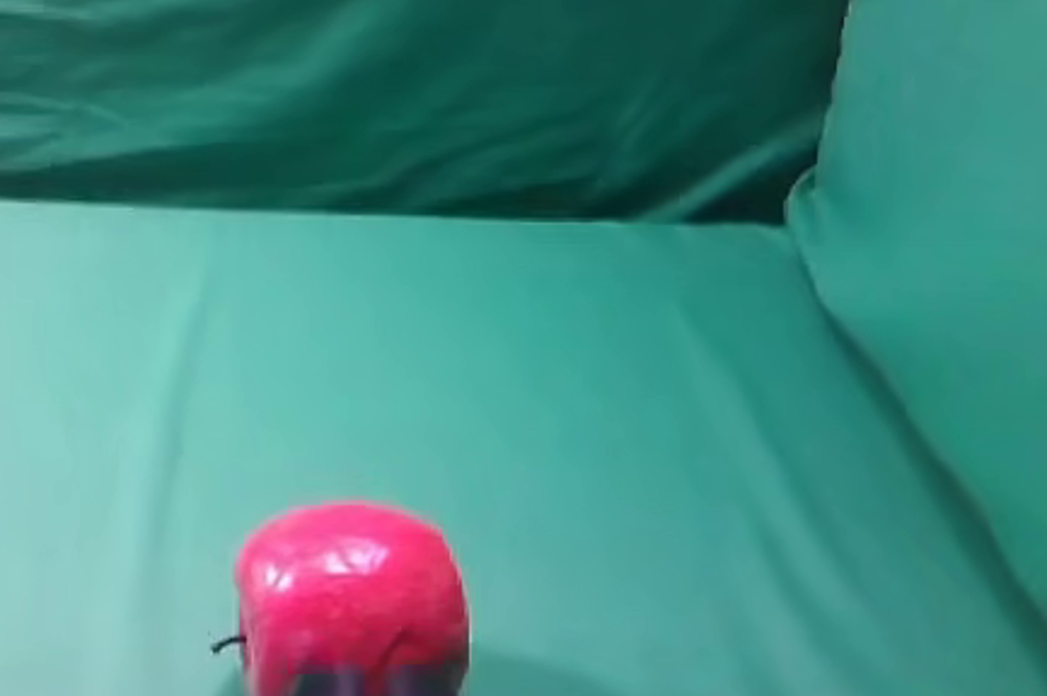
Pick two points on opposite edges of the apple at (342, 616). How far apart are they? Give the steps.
Real size ≈ 6.9 cm
Edges: (241, 602), (468, 635)
Apparent size = √((468 − 241)² + (635 − 602)²) = 229 px
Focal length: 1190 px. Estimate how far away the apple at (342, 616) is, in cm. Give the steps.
Distance from the camera = focal length × real size ÷ apparent size = 1190 × 6.9 ÷ 229 = 35.9 cm
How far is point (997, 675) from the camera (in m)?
0.411
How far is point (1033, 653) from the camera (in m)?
0.419
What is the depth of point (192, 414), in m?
0.526
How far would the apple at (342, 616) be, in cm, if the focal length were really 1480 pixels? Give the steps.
Distance from the camera = focal length × real size ÷ apparent size = 1480 × 6.9 ÷ 229 = 44.6 cm
